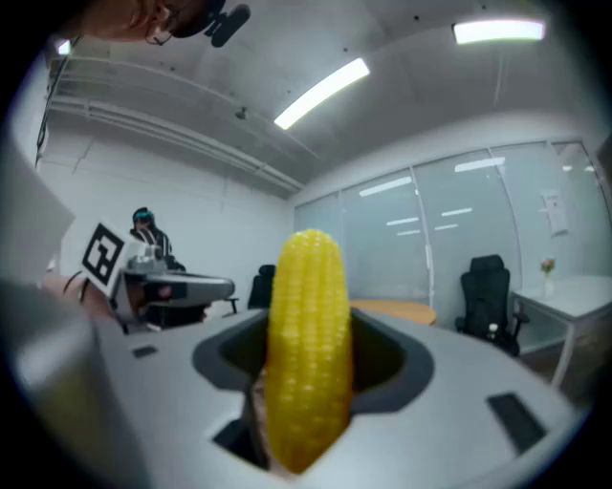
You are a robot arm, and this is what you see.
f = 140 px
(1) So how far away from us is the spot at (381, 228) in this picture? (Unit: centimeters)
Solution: It's about 170.8 cm away.
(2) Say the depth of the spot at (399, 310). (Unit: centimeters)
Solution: Roughly 105.0 cm from the viewpoint.
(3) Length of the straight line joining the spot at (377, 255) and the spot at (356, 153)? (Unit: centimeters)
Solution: The distance is about 167.4 cm.
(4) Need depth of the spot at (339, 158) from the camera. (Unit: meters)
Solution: Close to 2.308 m.
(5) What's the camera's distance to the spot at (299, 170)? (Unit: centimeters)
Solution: Maybe 302.5 cm.
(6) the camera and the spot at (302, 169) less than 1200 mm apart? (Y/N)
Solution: N
